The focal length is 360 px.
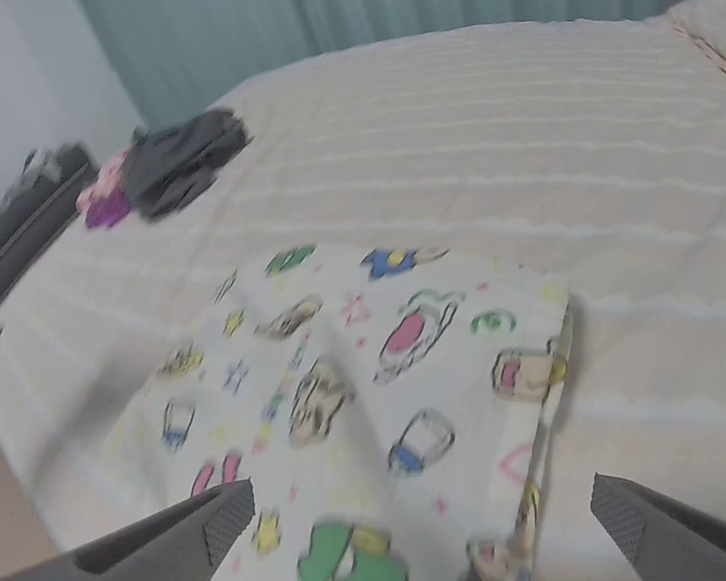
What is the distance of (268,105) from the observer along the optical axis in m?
0.90

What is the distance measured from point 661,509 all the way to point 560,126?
1.482 feet

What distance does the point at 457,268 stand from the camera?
0.22 meters

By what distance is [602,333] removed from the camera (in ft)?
0.65

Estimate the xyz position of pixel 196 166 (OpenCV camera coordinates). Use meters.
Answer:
(-0.316, -0.232, 0.637)

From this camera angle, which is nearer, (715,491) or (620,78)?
(715,491)

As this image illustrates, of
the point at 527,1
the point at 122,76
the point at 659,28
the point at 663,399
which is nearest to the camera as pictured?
the point at 663,399

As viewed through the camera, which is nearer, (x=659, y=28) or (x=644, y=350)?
(x=644, y=350)

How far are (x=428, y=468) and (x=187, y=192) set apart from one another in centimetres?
61.1

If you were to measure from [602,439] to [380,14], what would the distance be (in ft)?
5.49

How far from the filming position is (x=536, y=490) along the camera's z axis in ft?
0.47

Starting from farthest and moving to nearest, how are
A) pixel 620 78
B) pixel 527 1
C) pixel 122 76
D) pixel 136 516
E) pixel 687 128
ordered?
pixel 122 76
pixel 527 1
pixel 620 78
pixel 687 128
pixel 136 516

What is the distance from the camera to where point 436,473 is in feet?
0.50

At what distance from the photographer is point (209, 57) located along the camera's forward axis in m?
1.72

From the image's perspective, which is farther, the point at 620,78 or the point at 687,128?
the point at 620,78

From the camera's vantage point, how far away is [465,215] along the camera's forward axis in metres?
0.32

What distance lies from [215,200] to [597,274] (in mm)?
531

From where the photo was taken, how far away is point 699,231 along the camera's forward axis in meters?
0.21

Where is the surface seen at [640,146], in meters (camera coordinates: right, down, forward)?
(0.300, -0.165, 0.309)

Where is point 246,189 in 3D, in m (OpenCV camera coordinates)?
(-0.178, -0.152, 0.532)

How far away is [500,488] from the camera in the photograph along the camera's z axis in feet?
0.46

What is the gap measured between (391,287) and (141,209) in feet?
1.81

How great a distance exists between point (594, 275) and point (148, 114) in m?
2.85
